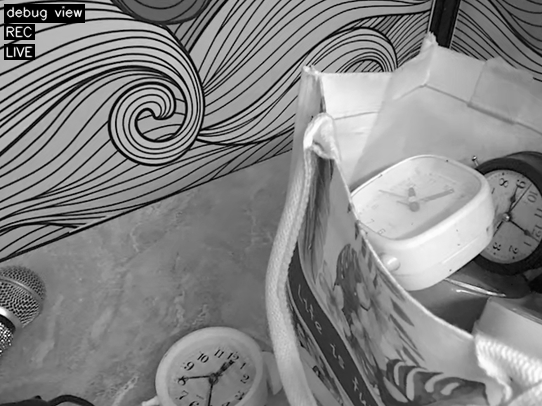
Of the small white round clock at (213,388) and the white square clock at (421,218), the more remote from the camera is the small white round clock.
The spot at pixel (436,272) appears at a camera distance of 0.292 metres.
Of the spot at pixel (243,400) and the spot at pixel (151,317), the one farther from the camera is the spot at pixel (151,317).
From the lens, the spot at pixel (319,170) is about 0.260 metres away.
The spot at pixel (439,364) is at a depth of 0.184 metres.
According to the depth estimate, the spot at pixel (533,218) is 0.313 metres from the camera.
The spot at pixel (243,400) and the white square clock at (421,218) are 0.196 metres apart.
